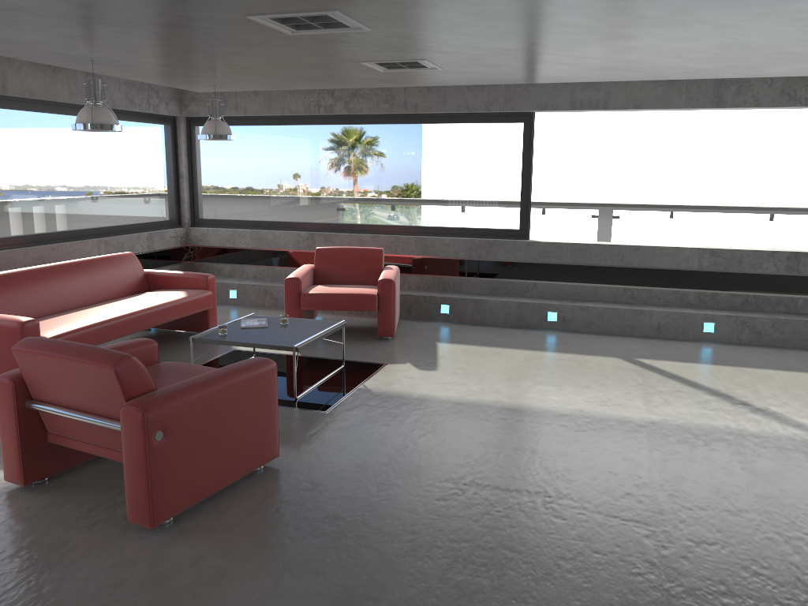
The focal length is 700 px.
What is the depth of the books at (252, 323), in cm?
624.4
